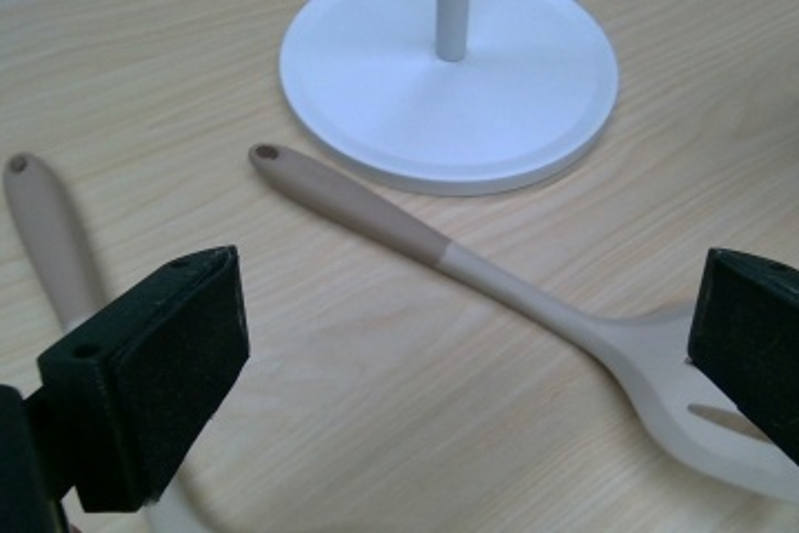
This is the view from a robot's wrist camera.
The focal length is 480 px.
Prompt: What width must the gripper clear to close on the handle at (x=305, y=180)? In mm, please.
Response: 21 mm

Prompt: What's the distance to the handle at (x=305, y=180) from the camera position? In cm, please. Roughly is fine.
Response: 24 cm

